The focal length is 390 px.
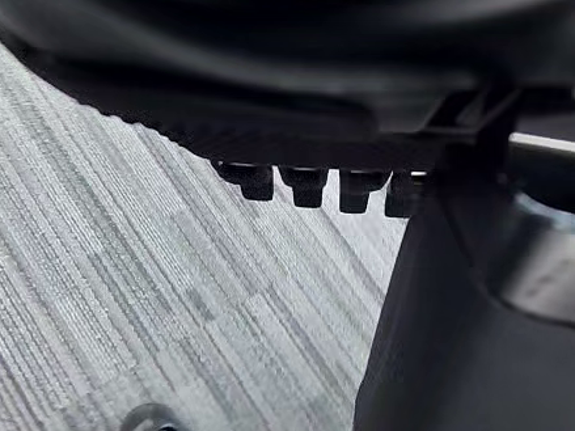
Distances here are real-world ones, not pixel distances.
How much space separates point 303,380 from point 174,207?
0.941 feet

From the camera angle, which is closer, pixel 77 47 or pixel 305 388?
pixel 77 47

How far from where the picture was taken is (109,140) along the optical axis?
22.65 inches

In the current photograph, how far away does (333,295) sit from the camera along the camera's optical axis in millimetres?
540

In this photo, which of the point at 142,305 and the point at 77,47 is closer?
the point at 77,47

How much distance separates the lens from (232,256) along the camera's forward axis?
0.54m

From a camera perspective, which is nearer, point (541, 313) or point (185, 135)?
point (541, 313)

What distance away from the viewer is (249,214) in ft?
1.87

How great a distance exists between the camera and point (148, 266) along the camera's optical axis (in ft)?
1.68

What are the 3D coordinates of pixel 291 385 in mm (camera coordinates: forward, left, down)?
(479, -4, 216)

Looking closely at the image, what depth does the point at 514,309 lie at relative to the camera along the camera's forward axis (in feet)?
0.13

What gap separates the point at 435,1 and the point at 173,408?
495 millimetres

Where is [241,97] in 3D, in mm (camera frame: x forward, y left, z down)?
(55, 6, -16)

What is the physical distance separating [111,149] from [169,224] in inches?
5.11

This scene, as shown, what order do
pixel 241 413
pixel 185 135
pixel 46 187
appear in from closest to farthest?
1. pixel 185 135
2. pixel 241 413
3. pixel 46 187

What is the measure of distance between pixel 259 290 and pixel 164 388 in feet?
0.53

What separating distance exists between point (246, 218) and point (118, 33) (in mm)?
516

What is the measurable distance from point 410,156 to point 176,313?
473 millimetres

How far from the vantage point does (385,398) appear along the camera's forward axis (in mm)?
55

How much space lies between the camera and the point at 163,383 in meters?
0.46

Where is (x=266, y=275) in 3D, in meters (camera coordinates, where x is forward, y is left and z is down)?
(0.534, 0.028, 0.082)

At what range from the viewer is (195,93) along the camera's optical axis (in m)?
0.06

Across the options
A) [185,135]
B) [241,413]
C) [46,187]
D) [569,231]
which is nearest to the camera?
[569,231]
